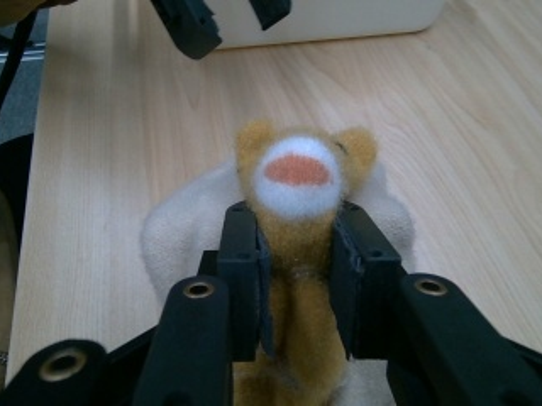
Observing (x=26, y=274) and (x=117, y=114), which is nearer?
(x=26, y=274)

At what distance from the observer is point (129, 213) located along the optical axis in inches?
9.81

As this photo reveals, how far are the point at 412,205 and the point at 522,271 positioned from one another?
7.9cm

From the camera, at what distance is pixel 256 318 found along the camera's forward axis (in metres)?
0.07

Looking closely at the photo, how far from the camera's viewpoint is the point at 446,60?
0.35 m

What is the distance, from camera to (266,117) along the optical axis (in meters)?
0.30

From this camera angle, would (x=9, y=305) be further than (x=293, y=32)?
No

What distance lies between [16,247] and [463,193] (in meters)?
0.33

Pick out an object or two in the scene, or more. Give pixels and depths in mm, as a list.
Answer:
- clamped plush toy (297, 181): 73 mm

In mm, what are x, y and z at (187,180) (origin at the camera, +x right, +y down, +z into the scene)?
(-61, -17, 265)

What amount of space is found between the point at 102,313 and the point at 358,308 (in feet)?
0.63

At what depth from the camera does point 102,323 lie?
0.21 meters

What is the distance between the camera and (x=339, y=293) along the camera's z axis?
0.08 meters

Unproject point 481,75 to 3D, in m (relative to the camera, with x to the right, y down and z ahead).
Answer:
(0.191, -0.116, 0.338)

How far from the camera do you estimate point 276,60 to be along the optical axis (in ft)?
1.10

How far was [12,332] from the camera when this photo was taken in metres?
0.21

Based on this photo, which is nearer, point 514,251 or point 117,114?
point 514,251

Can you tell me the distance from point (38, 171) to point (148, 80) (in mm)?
117
